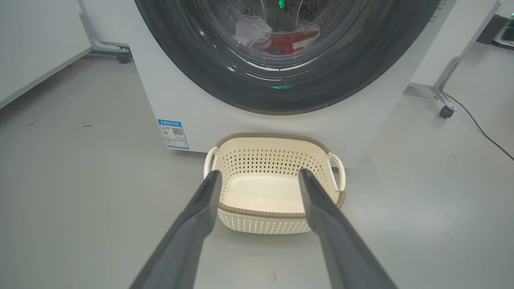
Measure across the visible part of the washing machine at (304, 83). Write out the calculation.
Real size ~ 53.9 cm
Opposite edges: (142, 83), (408, 83)
Apparent size = 408 - 142 = 266 px
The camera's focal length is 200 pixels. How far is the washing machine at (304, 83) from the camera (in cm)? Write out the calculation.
Distance = focal length * real size / apparent size = 200 * 53.9 / 266 = 40.5 cm
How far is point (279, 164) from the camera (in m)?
0.527
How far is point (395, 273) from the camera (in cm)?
39.3
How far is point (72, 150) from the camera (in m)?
0.587
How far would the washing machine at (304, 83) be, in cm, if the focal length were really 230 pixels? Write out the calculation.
Distance = focal length * real size / apparent size = 230 * 53.9 / 266 = 46.6 cm
